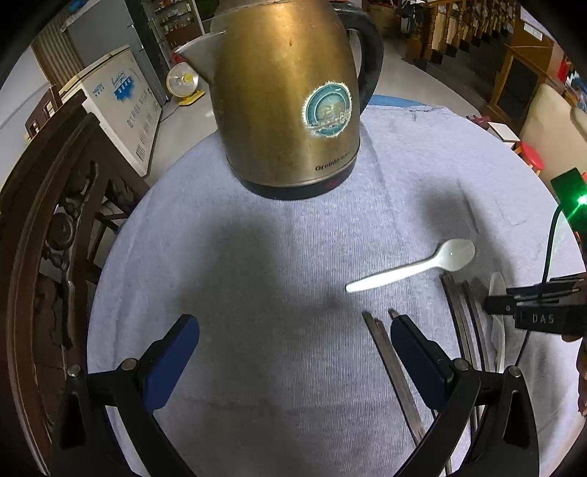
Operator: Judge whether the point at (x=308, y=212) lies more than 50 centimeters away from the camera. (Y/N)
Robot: N
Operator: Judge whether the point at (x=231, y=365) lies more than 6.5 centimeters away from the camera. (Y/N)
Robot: Y
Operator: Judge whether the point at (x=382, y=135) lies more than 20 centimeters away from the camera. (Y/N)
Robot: Y
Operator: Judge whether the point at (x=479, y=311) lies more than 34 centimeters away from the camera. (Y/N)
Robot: N
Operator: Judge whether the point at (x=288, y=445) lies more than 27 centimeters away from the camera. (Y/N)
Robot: N
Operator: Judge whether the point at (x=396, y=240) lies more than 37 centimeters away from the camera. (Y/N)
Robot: N
